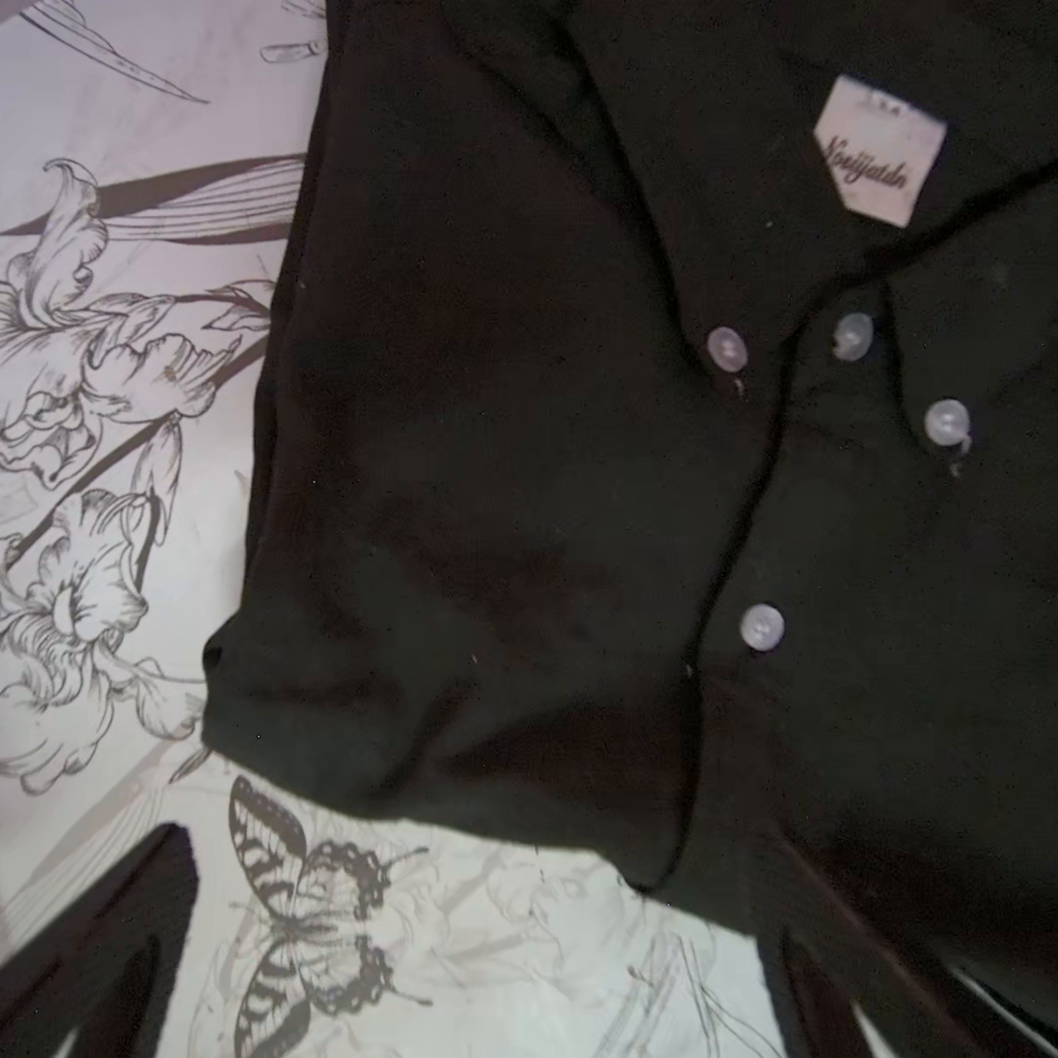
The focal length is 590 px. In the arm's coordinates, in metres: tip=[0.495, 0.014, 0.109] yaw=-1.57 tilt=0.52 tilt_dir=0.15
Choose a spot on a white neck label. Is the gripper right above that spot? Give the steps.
White neck label: pixel (877, 151)
Going straight down, the gripper lands at: (490, 746)
Error right in the picture ≈ 0.105 m
Error up in the picture ≈ 0.149 m
Picture right, in the arm's axes = (cos(yaw), sin(yaw)) = (cos(-1.57), sin(-1.57)) = (0.001, -1.000)
Picture up, in the arm's axes = (-sin(yaw), cos(yaw)) = (1.000, 0.001)
Move = error right × picture right + error up × picture up = 0.105 × (0.001, -1.000) + 0.149 × (1.000, 0.001) = (0.149, -0.105) m
New position = tip + move = (0.495, 0.014) + (0.149, -0.105) = (0.644, -0.091) m
Length of the move = √(0.149² + (-0.105)²) = 0.182 m
Lined up (within 0.02 m)? 0.182 ≥ 0.02, so no
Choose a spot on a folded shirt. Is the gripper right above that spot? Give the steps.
Folded shirt: pixel (644, 459)
Going straight down, the gripper lands at: (490, 746)
Error right in the picture ≈ 0.042 m
Error up in the picture ≈ 0.070 m
Picture right, in the arm's axes = (cos(yaw), sin(yaw)) = (cos(-1.57), sin(-1.57)) = (0.001, -1.000)
Picture up, in the arm's axes = (-sin(yaw), cos(yaw)) = (1.000, 0.001)
Move = error right × picture right + error up × picture up = 0.042 × (0.001, -1.000) + 0.070 × (1.000, 0.001) = (0.070, -0.042) m
New position = tip + move = (0.495, 0.014) + (0.070, -0.042) = (0.565, -0.028) m
Length of the move = √(0.070² + (-0.042)²) = 0.082 m
Lined up (within 0.02 m)? 0.082 ≥ 0.02, so no
